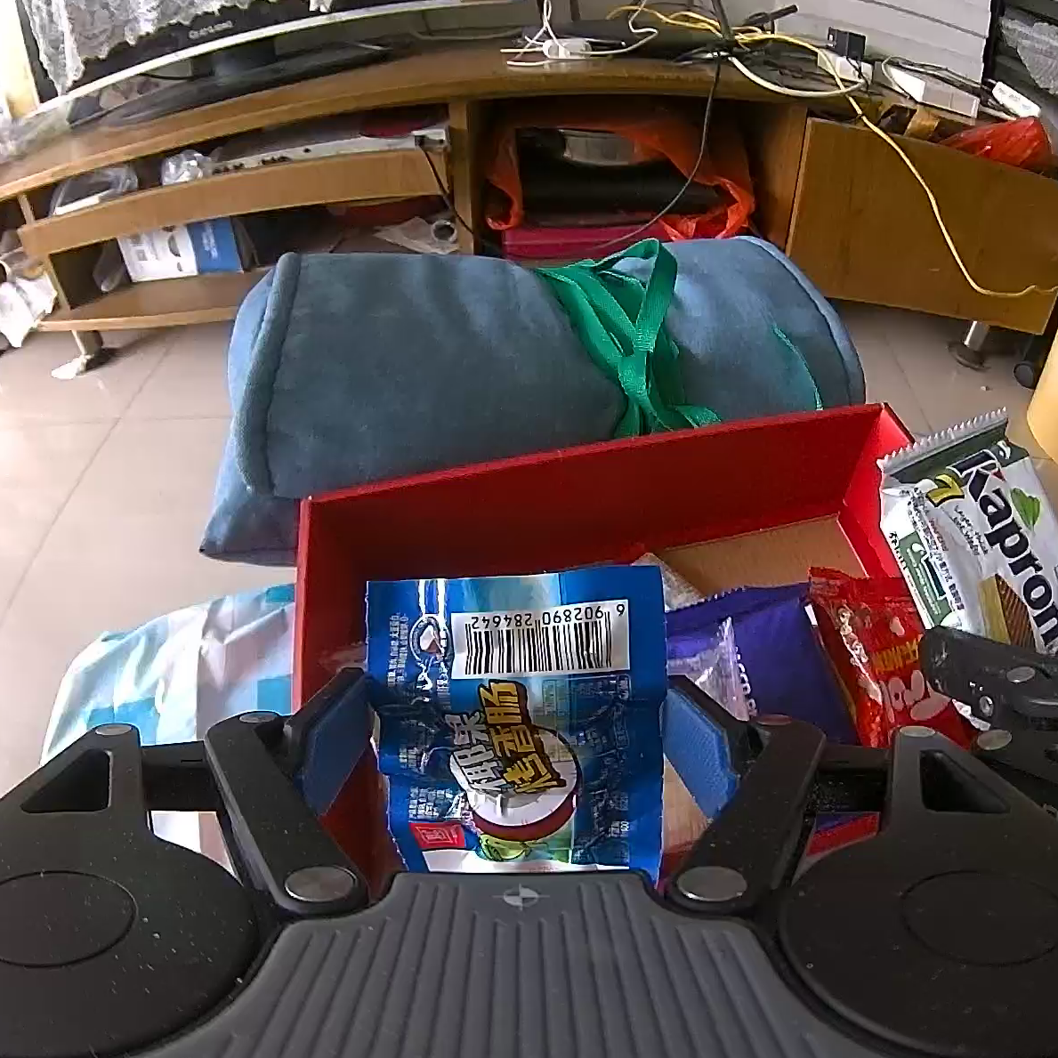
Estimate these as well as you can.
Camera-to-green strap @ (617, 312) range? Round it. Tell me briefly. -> The camera is 14 in from the green strap @ (617, 312).
